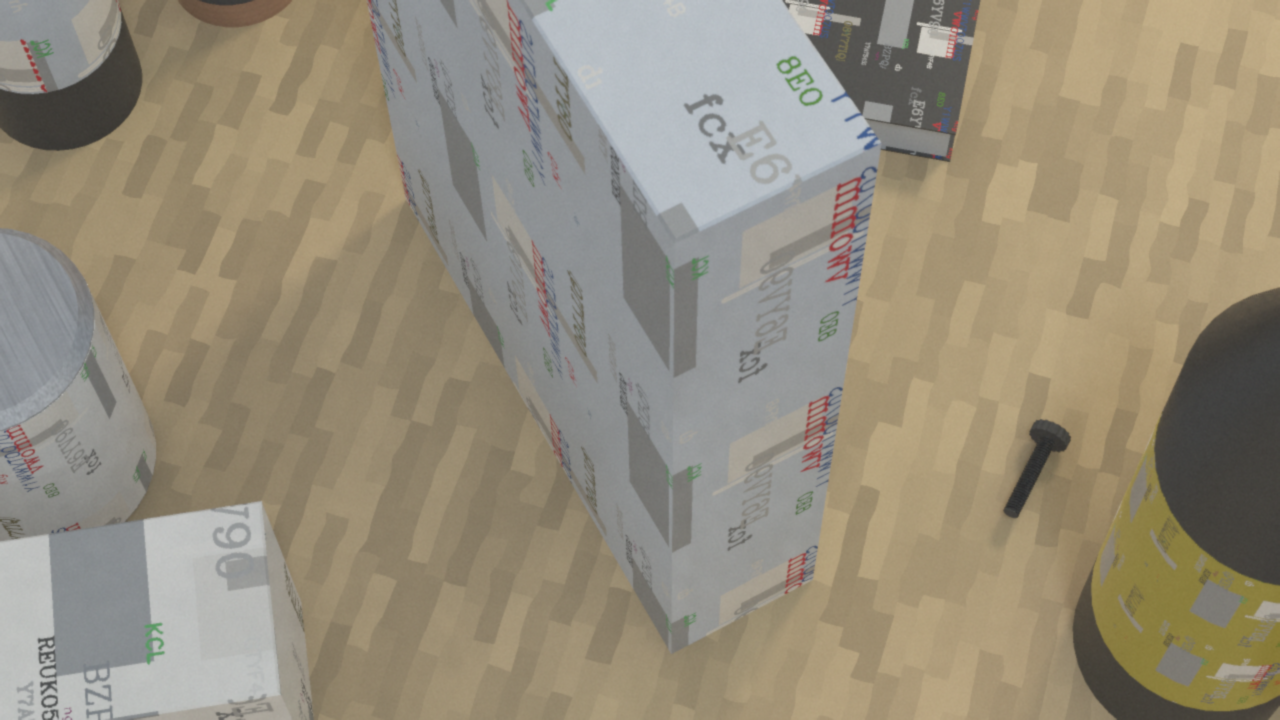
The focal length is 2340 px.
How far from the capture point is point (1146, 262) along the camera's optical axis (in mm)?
868

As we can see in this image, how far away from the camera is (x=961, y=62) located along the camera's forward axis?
88.3 cm

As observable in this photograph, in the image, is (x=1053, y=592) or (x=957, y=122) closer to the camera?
(x=1053, y=592)

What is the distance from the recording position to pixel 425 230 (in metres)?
0.873

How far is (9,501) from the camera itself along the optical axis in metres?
0.771

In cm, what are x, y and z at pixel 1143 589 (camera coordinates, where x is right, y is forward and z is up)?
(15.2, 70.7, -6.9)

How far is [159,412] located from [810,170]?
36.8 cm

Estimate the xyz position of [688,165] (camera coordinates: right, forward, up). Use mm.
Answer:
(11, 552, 46)

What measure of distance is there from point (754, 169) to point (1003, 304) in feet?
1.076

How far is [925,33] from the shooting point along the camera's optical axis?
2.918 feet

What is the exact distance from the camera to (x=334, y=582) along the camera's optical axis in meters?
0.815

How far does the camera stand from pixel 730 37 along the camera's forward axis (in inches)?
22.36

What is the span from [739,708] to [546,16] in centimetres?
30.5

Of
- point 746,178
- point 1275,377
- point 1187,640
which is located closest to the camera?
point 746,178

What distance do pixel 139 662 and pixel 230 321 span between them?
0.187 metres

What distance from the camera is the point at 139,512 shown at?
2.713ft

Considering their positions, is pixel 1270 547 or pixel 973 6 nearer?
pixel 1270 547
